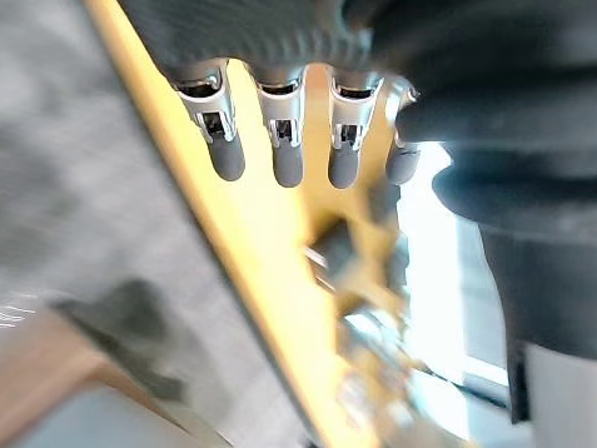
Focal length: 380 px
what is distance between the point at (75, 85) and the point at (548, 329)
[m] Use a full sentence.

The vector from the point at (75, 85) to the point at (548, 329) has a length of 0.637 metres.

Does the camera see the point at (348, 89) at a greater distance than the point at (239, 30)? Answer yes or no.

Yes

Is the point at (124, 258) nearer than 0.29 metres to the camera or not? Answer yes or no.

No

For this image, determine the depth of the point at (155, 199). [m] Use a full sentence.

Looking through the camera, the point at (155, 199) is about 0.665 metres away.

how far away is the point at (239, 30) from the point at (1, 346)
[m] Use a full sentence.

The estimated distance from the point at (239, 30) to the point at (1, 346) is 0.649 metres.

